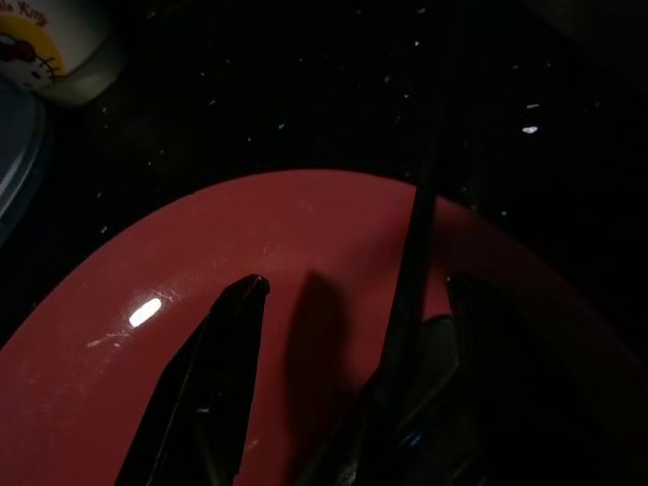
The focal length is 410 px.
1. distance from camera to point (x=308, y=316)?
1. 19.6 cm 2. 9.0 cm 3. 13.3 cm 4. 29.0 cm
3
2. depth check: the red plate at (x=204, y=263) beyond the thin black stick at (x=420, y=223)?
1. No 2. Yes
2
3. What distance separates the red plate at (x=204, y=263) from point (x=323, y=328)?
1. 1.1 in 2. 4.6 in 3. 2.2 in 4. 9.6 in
3
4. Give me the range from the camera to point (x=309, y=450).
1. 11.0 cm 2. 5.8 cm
1
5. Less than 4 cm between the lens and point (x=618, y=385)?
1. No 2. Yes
1
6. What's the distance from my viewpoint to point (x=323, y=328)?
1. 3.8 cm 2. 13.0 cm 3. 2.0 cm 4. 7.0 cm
2
